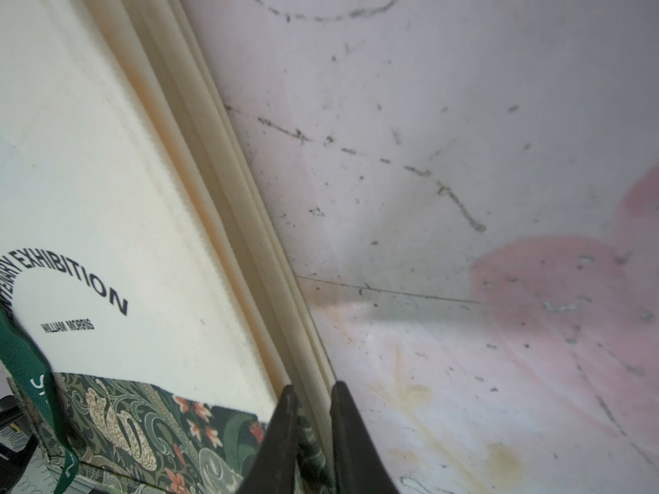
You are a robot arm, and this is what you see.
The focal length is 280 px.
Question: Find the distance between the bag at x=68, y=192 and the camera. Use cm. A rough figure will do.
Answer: About 10 cm.

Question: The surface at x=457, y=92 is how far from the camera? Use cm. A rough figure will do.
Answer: About 7 cm.

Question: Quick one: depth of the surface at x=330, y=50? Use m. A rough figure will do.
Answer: About 0.08 m.

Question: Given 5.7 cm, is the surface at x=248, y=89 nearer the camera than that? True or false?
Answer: False.

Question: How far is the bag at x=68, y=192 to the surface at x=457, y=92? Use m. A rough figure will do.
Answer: About 0.14 m.

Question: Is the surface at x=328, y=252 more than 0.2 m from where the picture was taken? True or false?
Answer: False.

